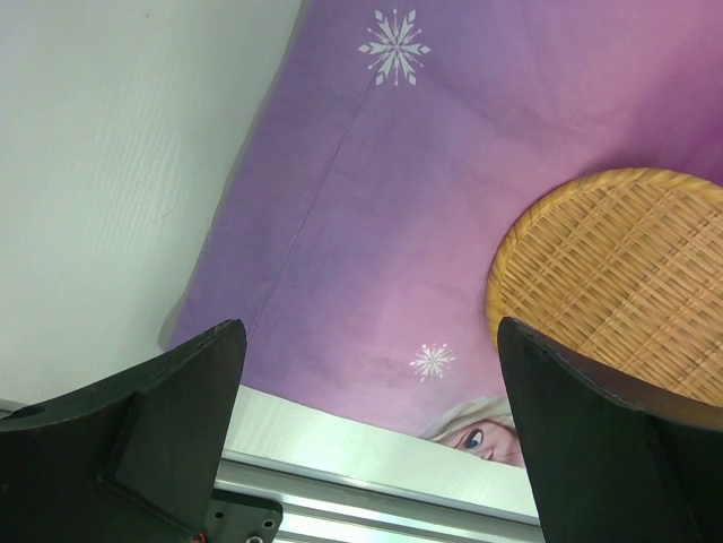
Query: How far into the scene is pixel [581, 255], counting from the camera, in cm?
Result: About 31.3cm from the camera.
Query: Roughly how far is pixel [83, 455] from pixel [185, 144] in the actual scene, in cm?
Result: My estimate is 22.4cm.
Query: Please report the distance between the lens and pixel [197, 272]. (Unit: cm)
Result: Close to 28.2cm.
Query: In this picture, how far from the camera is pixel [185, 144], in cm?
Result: The depth is 25.6cm.
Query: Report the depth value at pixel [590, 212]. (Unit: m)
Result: The camera is 0.295m from pixel [590, 212].
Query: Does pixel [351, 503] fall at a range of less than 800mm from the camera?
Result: yes
